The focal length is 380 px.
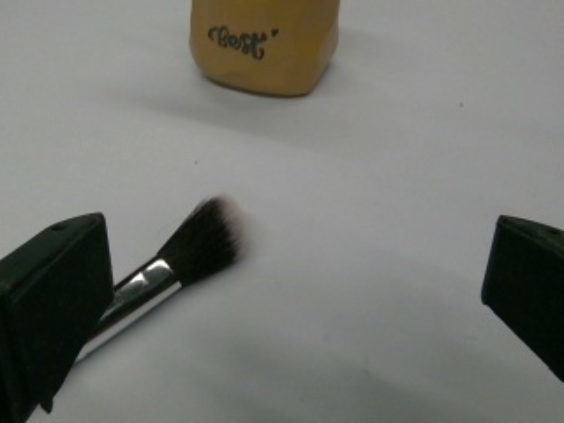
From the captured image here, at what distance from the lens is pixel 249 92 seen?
218 mm

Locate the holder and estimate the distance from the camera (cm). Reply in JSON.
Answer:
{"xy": [268, 43], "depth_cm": 18.7}

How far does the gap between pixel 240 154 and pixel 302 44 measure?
2.47 inches

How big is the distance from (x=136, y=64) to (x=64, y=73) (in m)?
0.046

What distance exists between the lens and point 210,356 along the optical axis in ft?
0.404

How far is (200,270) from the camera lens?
0.135 meters

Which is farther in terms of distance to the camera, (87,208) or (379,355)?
(87,208)

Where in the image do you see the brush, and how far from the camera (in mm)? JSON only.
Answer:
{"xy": [182, 259], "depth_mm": 133}

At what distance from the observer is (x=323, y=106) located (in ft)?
0.687

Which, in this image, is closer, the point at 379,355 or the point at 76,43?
the point at 379,355

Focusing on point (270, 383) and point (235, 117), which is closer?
point (270, 383)

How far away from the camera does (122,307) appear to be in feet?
0.407

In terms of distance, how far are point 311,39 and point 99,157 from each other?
0.120 m

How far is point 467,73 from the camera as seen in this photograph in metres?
0.231

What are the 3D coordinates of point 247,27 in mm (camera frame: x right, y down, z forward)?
(-17, -88, 182)

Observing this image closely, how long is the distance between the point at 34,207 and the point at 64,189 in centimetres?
1.5

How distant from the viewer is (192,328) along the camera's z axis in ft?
0.425

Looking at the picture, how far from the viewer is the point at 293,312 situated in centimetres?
13.3

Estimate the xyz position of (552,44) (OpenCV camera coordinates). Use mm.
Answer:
(174, -107, 254)
